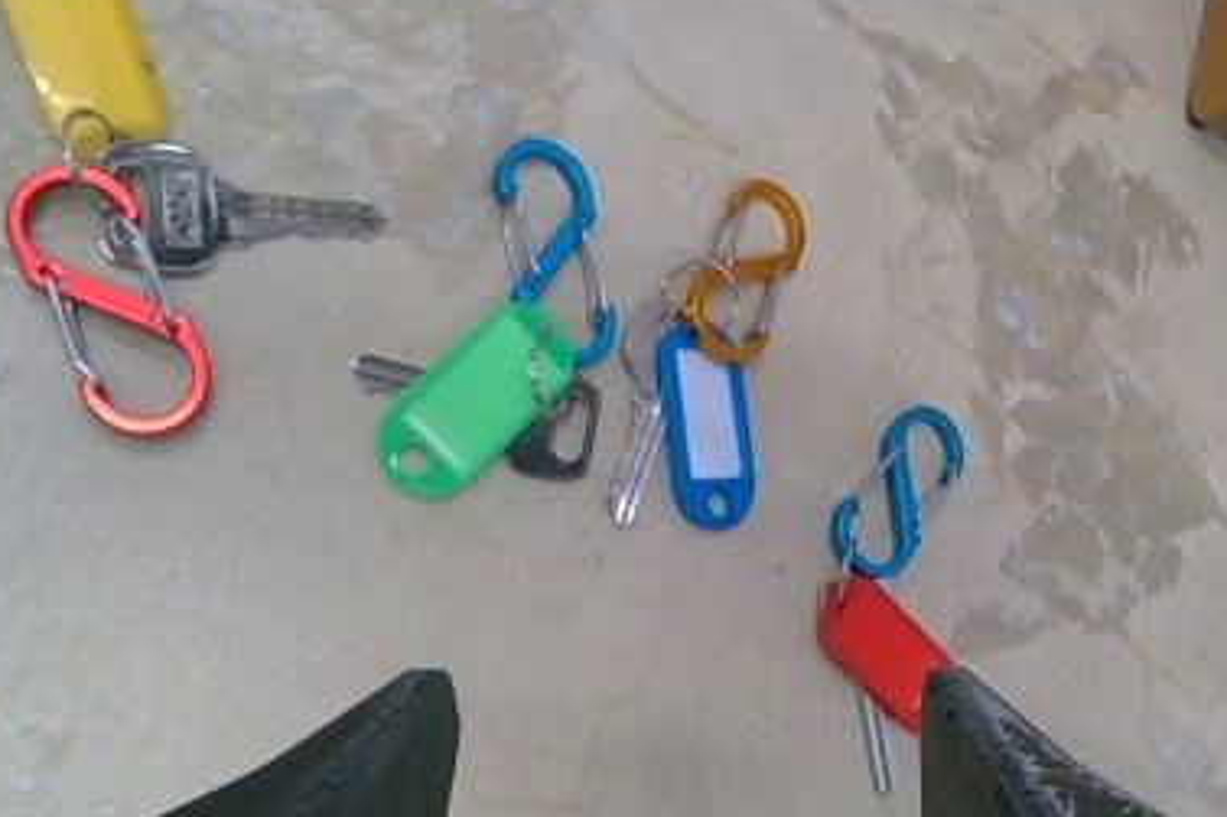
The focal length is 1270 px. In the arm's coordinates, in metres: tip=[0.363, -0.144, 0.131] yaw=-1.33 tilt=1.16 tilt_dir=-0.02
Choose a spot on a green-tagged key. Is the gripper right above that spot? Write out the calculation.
Green-tagged key: pixel (483, 395)
Where the gripper would land: (397, 750)
Offset right in the picture: about 0.010 m
Offset up in the picture: about 0.072 m
Picture right, in the arm's axes = (cos(yaw), sin(yaw)) = (cos(-1.33), sin(-1.33)) = (0.238, -0.971)
Picture up, in the arm's axes = (-sin(yaw), cos(yaw)) = (0.971, 0.238)
Move = offset right * picture right + offset up * picture up = 0.010 * (0.238, -0.971) + 0.072 * (0.971, 0.238) = (0.072, 0.007) m
New position = tip + move = (0.363, -0.144) + (0.072, 0.007) = (0.435, -0.137) m
Distance to move = sqrt(0.072^2 + 0.007^2) = 0.072 m
Lined up (within 0.02 m)? 0.072 >= 0.02, so no
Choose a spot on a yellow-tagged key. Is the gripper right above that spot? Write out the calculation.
Yellow-tagged key: pixel (76, 30)
Where the gripper would land: (397, 750)
Offset right in the picture: about -0.072 m
Offset up in the picture: about 0.129 m
Picture right, in the arm's axes = (cos(yaw), sin(yaw)) = (cos(-1.33), sin(-1.33)) = (0.238, -0.971)
Picture up, in the arm's axes = (-sin(yaw), cos(yaw)) = (0.971, 0.238)
Move = offset right * picture right + offset up * picture up = -0.072 * (0.238, -0.971) + 0.129 * (0.971, 0.238) = (0.108, 0.101) m
New position = tip + move = (0.363, -0.144) + (0.108, 0.101) = (0.471, -0.043) m
Distance to move = sqrt(0.108^2 + 0.101^2) = 0.148 m
Lined up (within 0.02 m)? 0.148 >= 0.02, so no
